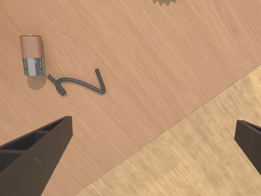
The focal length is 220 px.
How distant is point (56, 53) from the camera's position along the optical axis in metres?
0.306

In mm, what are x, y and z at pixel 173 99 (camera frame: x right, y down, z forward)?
(62, 1, 325)

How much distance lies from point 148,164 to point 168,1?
1.254 metres

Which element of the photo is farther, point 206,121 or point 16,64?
point 206,121

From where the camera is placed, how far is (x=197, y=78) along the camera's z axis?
315 millimetres

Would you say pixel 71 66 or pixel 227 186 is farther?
pixel 227 186

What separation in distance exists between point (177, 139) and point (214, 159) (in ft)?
0.903

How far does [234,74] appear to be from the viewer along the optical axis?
12.32 inches

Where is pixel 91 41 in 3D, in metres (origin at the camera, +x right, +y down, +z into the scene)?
(-0.052, -0.076, 0.301)

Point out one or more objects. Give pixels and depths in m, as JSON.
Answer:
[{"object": "battery", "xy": [32, 55], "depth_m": 0.283}]

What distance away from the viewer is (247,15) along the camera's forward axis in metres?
0.289

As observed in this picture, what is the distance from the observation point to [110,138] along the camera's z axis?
34.5 cm

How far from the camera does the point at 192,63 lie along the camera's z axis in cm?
30.9

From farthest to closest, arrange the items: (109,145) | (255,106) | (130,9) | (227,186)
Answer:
(227,186), (255,106), (109,145), (130,9)

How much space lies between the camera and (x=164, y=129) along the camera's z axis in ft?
1.114

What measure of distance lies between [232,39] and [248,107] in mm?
1142

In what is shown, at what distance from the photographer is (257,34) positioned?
0.971ft

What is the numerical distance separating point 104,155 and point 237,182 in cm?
139.2
